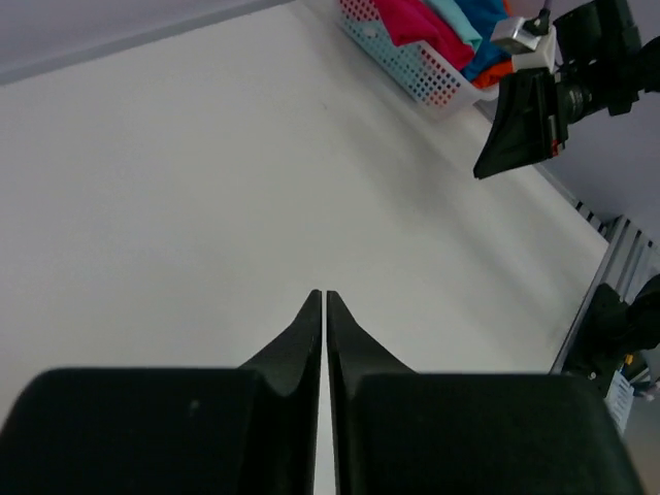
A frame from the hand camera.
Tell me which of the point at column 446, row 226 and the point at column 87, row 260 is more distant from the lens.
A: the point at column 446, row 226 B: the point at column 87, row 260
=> A
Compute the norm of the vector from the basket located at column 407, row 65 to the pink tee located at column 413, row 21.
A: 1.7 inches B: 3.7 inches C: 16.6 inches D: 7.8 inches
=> B
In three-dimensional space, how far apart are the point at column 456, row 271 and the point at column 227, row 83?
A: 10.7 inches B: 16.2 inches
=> B
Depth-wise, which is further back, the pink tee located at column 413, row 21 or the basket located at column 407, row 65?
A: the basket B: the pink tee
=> A
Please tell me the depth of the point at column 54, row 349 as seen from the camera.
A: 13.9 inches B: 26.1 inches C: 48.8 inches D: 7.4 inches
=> A
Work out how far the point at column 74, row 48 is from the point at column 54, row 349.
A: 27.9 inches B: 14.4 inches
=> B
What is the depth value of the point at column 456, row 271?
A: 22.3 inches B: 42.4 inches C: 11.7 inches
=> A
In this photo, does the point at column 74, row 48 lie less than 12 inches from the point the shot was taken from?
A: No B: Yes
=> A
